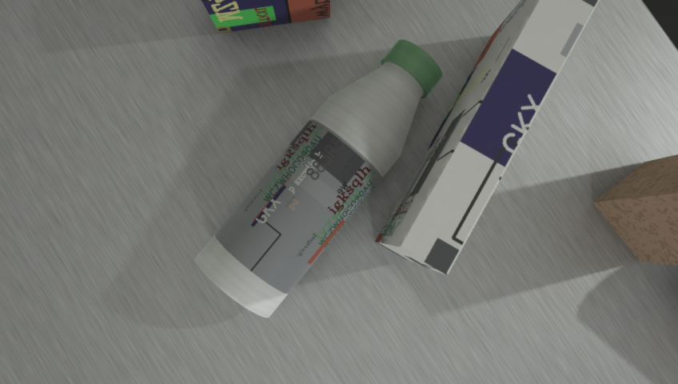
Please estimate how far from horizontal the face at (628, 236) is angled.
90°.
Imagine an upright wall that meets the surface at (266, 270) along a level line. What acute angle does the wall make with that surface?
68°.
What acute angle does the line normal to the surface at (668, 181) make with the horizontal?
0°.
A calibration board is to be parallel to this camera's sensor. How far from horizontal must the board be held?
4°.
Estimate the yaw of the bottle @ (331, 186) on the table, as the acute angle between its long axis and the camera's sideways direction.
51°.
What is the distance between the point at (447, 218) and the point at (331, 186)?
0.073 m.
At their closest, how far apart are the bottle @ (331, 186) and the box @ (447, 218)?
0.012 m.
